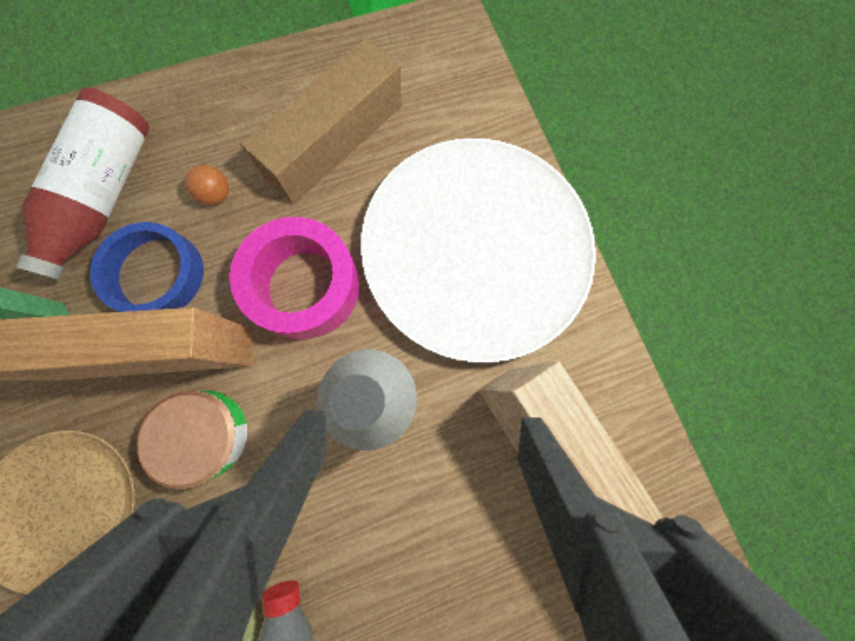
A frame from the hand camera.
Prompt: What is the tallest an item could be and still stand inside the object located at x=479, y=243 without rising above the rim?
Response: About 28 millimetres.

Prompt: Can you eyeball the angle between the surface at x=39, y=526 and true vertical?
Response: About 90°.

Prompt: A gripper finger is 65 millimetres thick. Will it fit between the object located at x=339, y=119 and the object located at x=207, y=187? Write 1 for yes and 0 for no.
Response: 0

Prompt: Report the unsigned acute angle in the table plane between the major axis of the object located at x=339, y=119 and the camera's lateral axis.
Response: About 48°.

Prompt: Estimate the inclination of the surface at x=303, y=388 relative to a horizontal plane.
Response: About 0°.

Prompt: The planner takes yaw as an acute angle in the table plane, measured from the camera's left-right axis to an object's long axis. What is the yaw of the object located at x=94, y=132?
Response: About 75°.

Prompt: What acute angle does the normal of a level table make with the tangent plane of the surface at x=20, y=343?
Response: About 90°.

